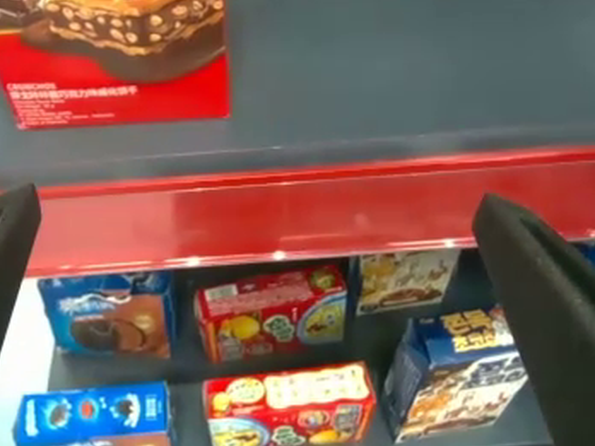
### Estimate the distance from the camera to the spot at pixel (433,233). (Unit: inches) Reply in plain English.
Along the camera's viewing axis, the spot at pixel (433,233) is 9.9 in out.

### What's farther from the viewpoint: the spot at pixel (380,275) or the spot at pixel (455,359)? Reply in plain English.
Between the spot at pixel (380,275) and the spot at pixel (455,359), the more distant from the lens is the spot at pixel (380,275).

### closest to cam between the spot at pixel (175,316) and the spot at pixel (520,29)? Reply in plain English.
Between the spot at pixel (175,316) and the spot at pixel (520,29), the lens is nearest to the spot at pixel (520,29).

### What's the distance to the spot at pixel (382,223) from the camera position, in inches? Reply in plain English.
The picture puts the spot at pixel (382,223) at a depth of 9.7 in.

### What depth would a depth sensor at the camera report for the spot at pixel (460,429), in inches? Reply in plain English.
The z-distance from the camera to the spot at pixel (460,429) is 21.7 in.

